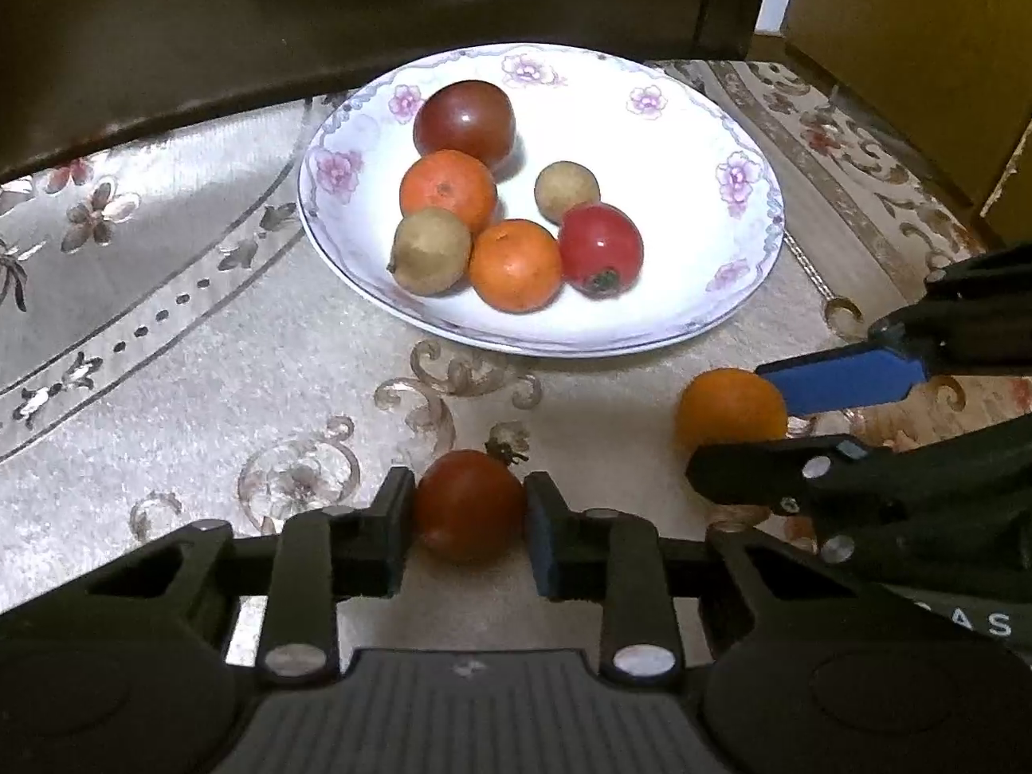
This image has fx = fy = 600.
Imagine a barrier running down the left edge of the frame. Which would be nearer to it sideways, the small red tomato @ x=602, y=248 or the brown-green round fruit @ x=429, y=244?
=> The brown-green round fruit.
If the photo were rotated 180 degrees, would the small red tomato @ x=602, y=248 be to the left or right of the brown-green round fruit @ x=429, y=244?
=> Left.
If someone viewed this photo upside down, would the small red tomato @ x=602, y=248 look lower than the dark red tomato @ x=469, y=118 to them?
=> No.
